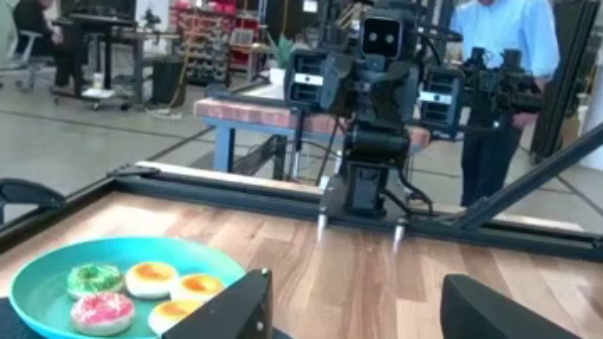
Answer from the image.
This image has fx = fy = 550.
What distance separates the spot at pixel <271, 109> from the camera (inches)? Just the number. -> 66.4
Which of these two is further from the camera: the spot at pixel <113, 136>, the spot at pixel <199, 173>? -> spot at pixel <113, 136>
I'd like the distance from the camera to the spot at pixel <52, 222>. (in inches) Just the number. -> 26.5
